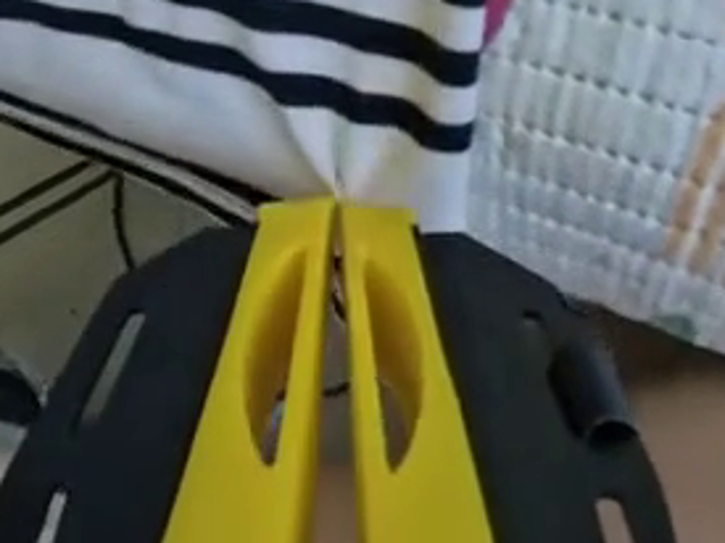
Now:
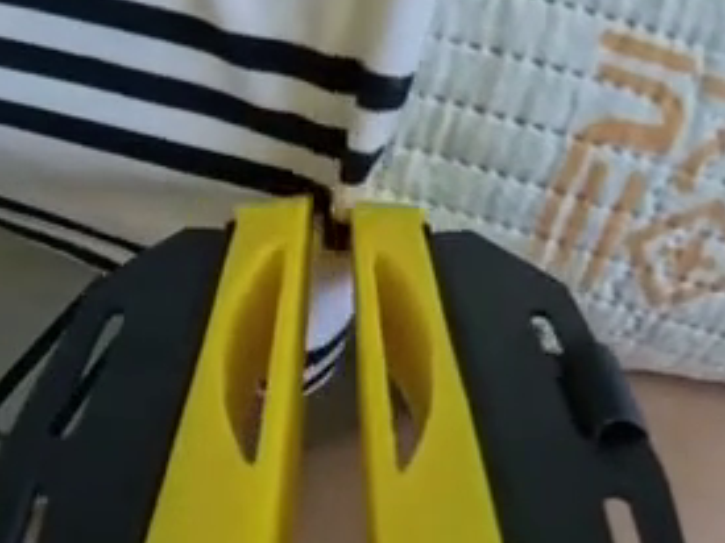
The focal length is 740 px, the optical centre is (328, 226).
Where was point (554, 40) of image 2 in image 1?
[681, 3]
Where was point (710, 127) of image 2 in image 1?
out of view
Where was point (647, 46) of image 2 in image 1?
out of view
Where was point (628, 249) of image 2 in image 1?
out of view
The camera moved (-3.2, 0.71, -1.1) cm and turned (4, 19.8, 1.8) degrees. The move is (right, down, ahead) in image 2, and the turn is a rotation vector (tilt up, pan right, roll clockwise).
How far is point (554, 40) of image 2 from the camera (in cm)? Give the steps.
Same point in image 1: (681, 3)
Lens distortion: too large to triangulate
Depth ≈ 15.8 cm
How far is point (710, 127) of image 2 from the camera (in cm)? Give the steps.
Same point in image 1: out of view, so can't triangulate
Depth ≈ 15.8 cm
